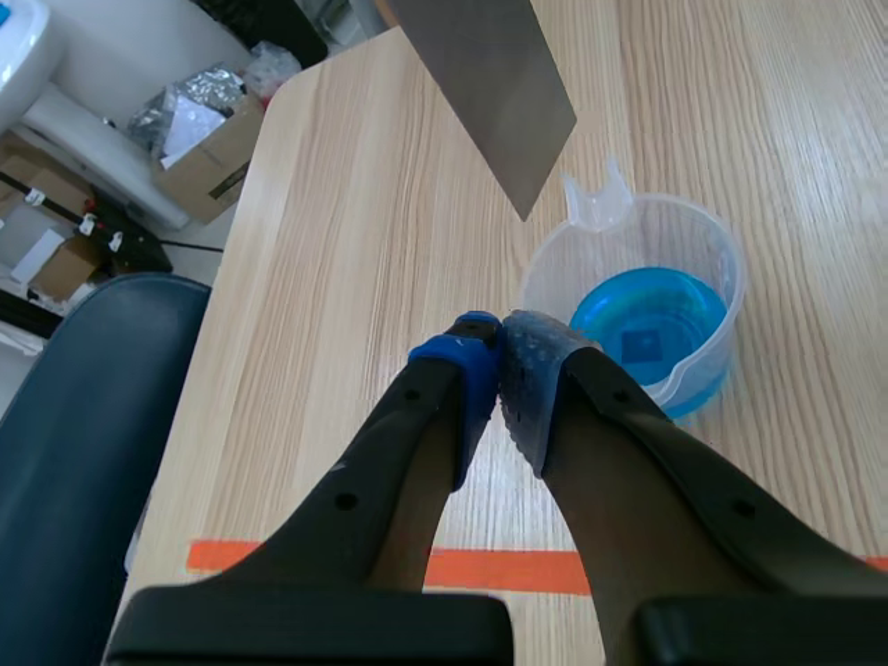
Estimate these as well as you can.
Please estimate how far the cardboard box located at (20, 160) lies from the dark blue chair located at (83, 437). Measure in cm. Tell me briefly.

About 195.5cm, straight-line.

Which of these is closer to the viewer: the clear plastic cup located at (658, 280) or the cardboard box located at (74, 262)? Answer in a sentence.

The clear plastic cup is closer.

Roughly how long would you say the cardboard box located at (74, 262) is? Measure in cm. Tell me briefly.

Looks like 23.2cm.

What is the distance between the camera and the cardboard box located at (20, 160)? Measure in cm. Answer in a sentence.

It's about 187.1cm away.

